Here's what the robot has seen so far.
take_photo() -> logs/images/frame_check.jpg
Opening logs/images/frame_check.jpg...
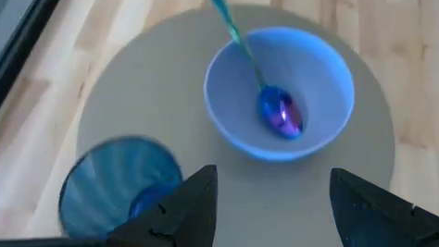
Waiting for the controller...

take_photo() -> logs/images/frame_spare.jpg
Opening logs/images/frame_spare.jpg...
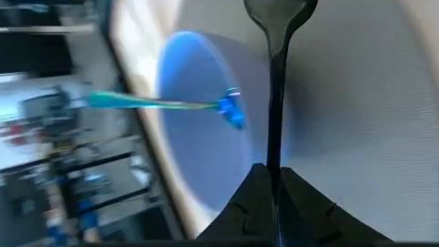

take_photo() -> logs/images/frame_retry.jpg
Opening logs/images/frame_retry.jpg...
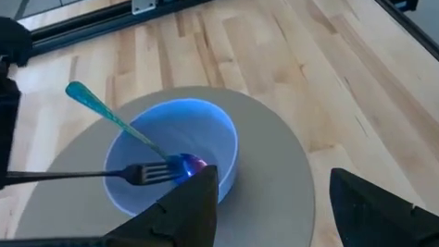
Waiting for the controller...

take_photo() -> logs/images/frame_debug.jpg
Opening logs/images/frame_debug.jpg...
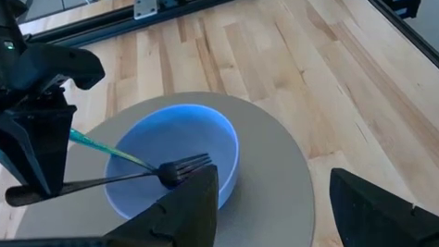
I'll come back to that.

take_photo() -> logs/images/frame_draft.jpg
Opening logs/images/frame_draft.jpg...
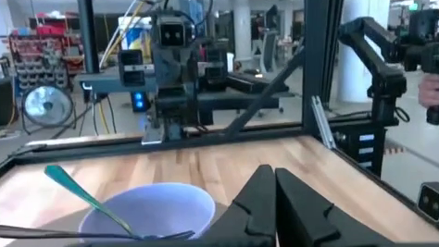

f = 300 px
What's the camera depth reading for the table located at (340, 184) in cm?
Estimated at 43.8 centimeters.
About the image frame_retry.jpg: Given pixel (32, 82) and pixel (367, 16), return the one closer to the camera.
It's pixel (367, 16).
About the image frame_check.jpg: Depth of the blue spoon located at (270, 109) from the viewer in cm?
It's roughly 33.4 centimeters from the lens.
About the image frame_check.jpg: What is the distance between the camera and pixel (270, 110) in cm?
Looks like 33.3 centimeters.
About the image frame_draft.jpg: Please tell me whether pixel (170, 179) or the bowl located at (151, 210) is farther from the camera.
Pixel (170, 179) is more distant.
